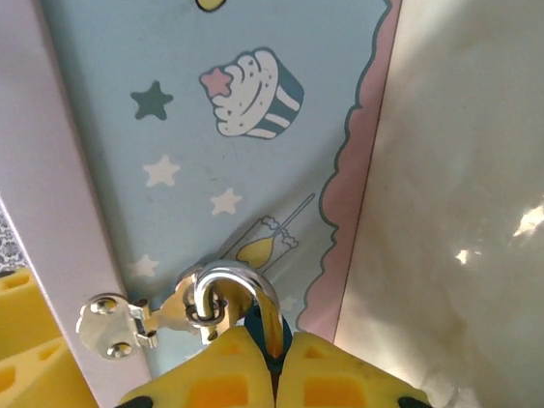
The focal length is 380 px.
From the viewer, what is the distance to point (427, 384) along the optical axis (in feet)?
0.272

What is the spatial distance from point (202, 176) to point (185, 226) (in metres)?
0.012

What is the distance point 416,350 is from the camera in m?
0.084

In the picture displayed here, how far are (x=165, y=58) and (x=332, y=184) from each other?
0.048 m

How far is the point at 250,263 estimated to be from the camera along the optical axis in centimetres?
9.6

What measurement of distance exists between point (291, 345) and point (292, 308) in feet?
0.088

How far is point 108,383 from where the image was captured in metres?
0.096

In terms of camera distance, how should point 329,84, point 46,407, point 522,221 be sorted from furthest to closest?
point 46,407, point 329,84, point 522,221

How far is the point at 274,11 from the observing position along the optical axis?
0.219 feet

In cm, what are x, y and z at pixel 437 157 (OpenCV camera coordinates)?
(3.0, -0.8, 6.8)

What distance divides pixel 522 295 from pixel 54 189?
80 mm

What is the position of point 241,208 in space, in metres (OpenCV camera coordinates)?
(-0.007, 0.001, 0.088)

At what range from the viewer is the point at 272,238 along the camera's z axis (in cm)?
9.5

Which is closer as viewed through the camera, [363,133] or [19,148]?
[19,148]

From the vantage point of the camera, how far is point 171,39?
0.062 metres

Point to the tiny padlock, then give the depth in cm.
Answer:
(259, 315), 9.3 cm

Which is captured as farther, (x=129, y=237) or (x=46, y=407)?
(x=46, y=407)

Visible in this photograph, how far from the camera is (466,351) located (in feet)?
0.225

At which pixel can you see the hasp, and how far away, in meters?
[121,325], 0.089 meters

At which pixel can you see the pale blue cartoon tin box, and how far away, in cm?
(208, 120), 7.3 cm
